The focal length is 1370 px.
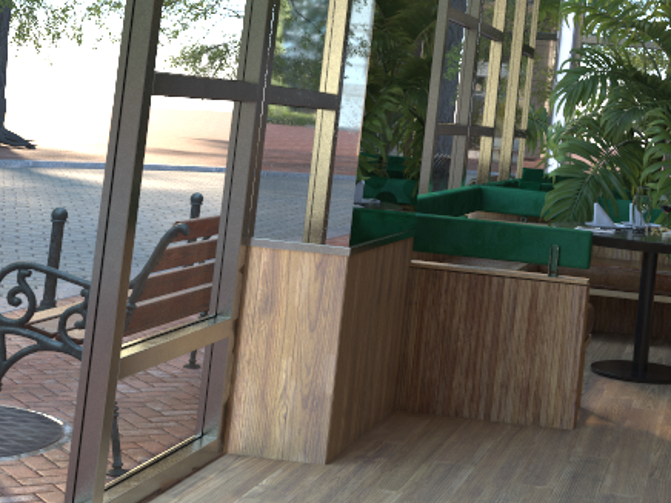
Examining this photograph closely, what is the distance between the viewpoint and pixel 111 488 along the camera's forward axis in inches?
180

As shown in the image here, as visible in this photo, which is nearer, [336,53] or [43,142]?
[43,142]

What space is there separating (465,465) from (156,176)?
166cm

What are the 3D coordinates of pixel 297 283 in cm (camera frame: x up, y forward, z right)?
(-11, 520, -13)

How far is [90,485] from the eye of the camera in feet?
14.2

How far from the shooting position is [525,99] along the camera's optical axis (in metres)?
8.90

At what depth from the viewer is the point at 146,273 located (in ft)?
15.0

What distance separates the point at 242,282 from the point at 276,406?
0.47 meters

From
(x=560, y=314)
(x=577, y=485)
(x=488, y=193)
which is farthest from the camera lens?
(x=488, y=193)

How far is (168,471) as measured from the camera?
15.9 feet

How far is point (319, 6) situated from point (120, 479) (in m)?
1.74

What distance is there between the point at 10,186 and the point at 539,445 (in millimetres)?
2729

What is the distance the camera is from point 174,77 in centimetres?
440

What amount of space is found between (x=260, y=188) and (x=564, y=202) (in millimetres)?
3788

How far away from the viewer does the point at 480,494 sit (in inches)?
194

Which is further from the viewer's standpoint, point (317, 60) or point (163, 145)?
point (317, 60)

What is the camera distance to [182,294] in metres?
4.89

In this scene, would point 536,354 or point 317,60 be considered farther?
point 536,354

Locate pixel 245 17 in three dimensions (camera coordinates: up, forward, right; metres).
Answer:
(0.84, 5.06, -0.33)

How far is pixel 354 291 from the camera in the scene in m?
5.29

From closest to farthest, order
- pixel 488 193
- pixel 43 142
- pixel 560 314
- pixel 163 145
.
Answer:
1. pixel 43 142
2. pixel 163 145
3. pixel 560 314
4. pixel 488 193

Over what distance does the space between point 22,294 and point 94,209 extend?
404 mm

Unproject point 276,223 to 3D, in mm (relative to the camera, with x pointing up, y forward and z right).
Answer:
(106, 5210, -210)
